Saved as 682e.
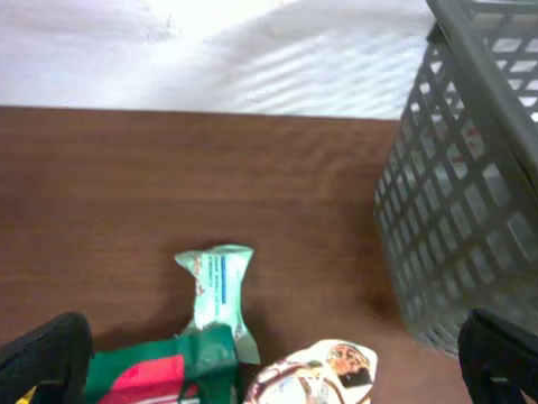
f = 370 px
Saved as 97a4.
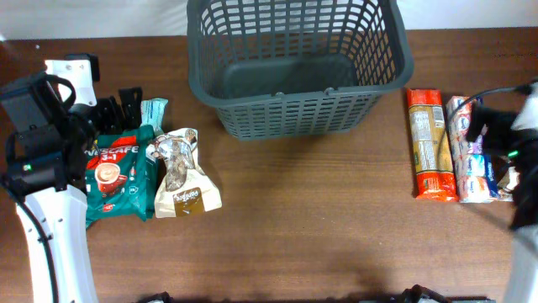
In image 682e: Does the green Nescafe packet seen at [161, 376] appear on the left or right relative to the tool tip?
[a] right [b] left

b

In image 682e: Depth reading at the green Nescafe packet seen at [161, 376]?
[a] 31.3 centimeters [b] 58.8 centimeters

a

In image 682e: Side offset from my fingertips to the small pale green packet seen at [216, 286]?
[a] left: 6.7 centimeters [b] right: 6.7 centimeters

a

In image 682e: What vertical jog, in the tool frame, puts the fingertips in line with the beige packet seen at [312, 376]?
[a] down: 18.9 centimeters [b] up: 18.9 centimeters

a

